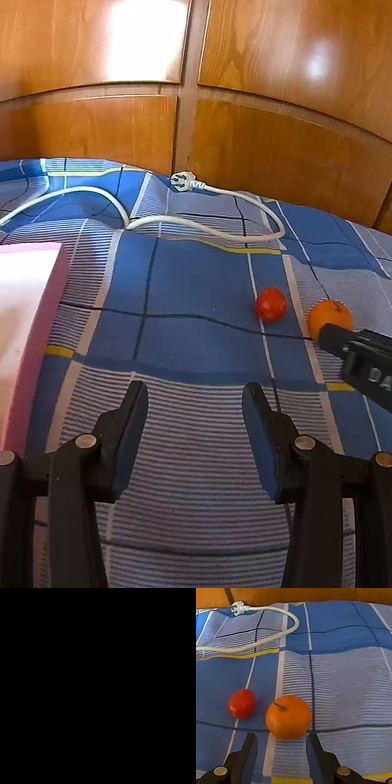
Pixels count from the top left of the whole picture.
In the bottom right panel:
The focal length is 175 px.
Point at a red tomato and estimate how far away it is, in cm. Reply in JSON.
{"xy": [242, 703], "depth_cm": 16.4}
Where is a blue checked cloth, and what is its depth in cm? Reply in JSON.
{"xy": [356, 692], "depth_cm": 16.7}
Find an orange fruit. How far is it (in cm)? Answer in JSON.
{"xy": [288, 717], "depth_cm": 13.5}
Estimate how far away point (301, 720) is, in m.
0.136
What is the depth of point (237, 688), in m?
0.199
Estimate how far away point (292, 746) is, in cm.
14.7
